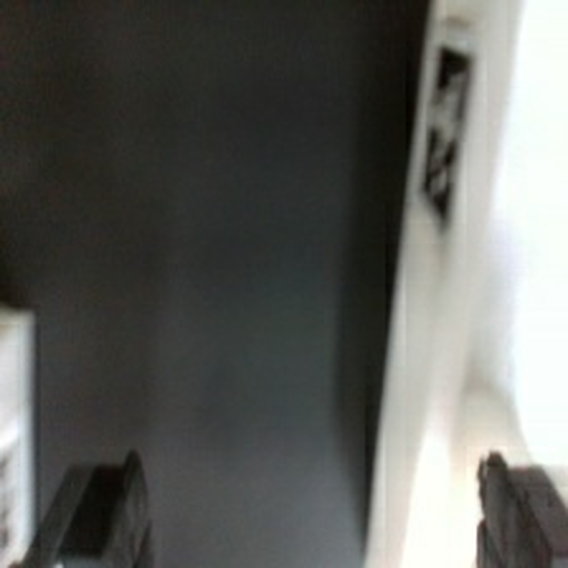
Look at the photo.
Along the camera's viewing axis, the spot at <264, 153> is 11 centimetres out.
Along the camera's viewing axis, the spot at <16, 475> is 12 centimetres out.
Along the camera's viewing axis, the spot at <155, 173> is 11 centimetres out.
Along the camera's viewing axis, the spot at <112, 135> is 11 centimetres out.
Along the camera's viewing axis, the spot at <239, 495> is 13 centimetres out.
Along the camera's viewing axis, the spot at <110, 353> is 12 centimetres out.
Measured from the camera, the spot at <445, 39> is 10 centimetres away.
